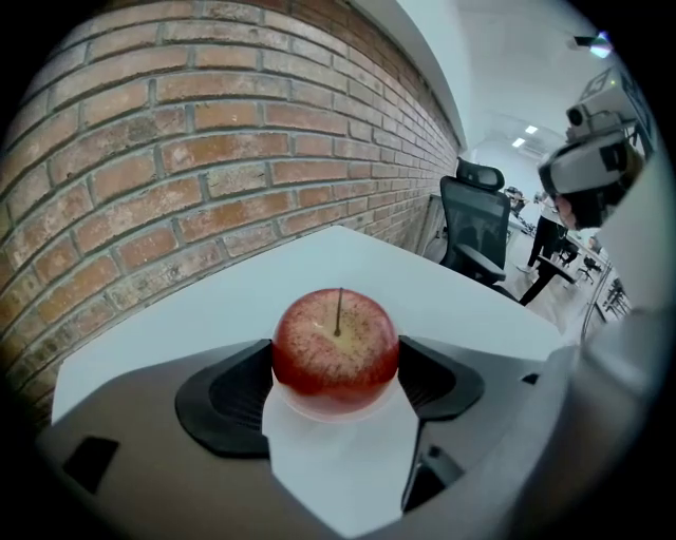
3D distance between the point at (218,314) and the point at (387,139) - 27.9 inches
3D distance between the point at (194,331) and the point at (351,237) - 14.5 inches
distance camera to the point at (287,290) - 9.8 inches
depth reading for the point at (432,303) - 8.8 inches
camera depth of the point at (194,331) - 6.7 inches
the point at (387,139) distance to camera - 18.8 inches
